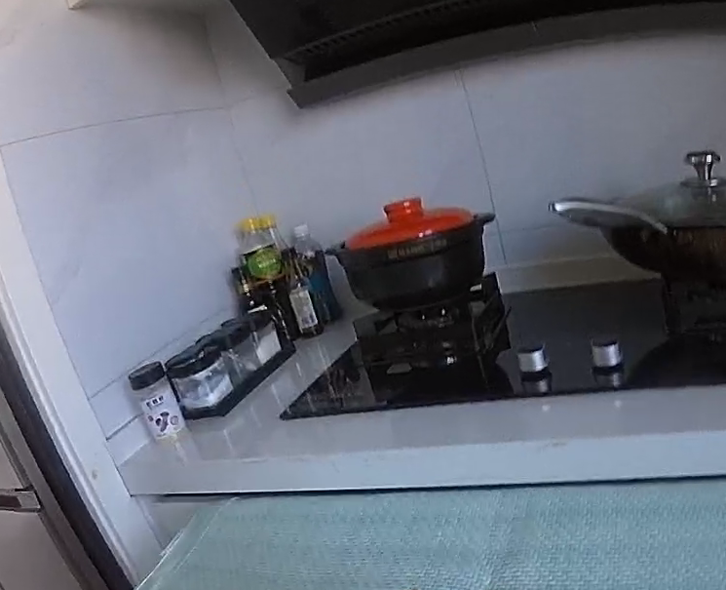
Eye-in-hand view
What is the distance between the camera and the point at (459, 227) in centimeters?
Looking through the camera, the point at (459, 227) is about 81.7 centimeters away.
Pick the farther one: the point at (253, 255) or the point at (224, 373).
For the point at (253, 255) versus the point at (224, 373), the deeper object is the point at (253, 255).
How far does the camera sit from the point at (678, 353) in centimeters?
Measured from the camera, the point at (678, 353) is 63.9 centimeters away.
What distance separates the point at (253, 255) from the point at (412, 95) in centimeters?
The estimated distance from the point at (412, 95) to the point at (253, 255) is 41.9 centimeters.
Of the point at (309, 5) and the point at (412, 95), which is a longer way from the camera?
Between the point at (412, 95) and the point at (309, 5), the one that lies farther from the camera is the point at (412, 95).
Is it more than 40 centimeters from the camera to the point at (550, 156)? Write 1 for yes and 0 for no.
1
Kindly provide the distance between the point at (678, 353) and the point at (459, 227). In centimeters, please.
Straight-line distance, the point at (678, 353) to the point at (459, 227): 33.4 centimeters.
